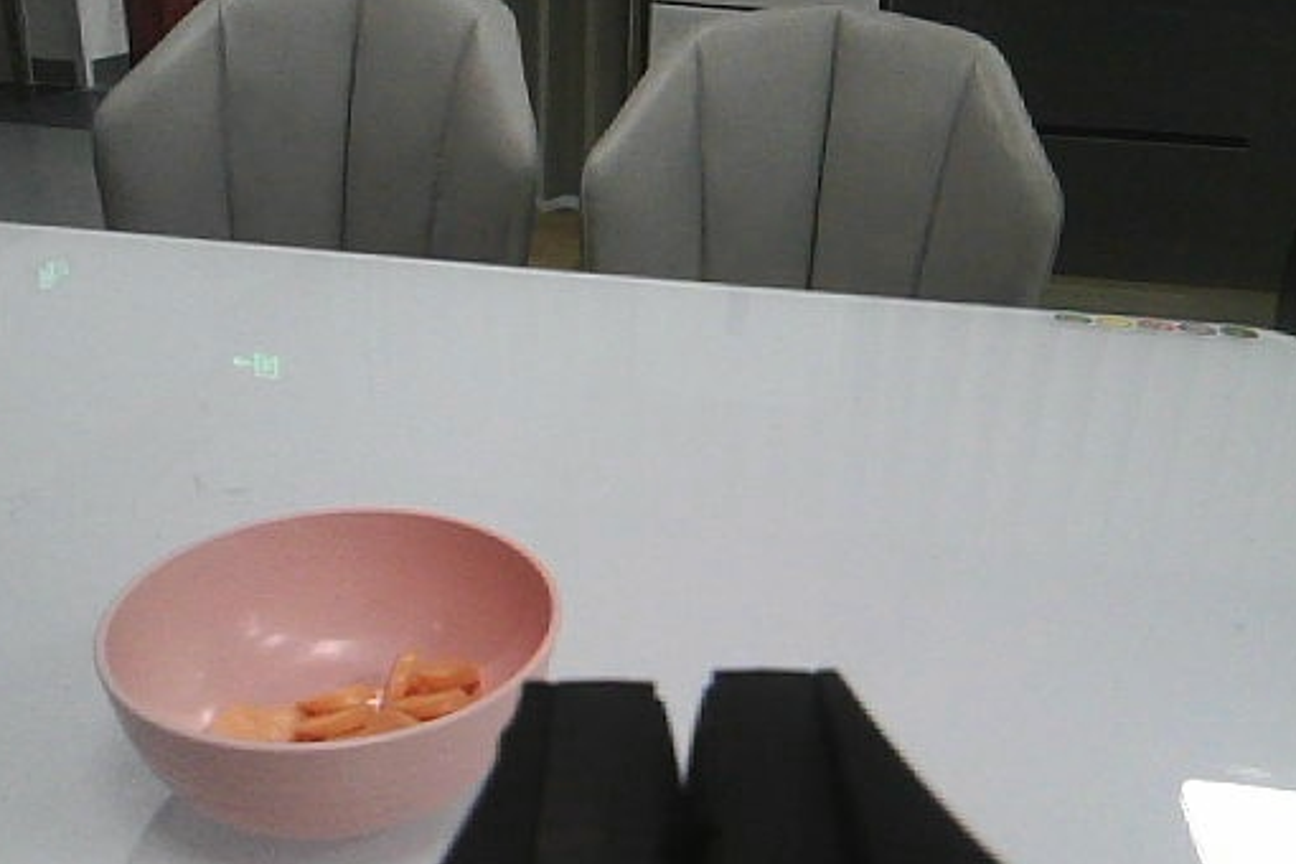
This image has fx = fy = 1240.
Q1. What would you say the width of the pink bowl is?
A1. 4.8 inches

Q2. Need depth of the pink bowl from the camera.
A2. 16.8 inches

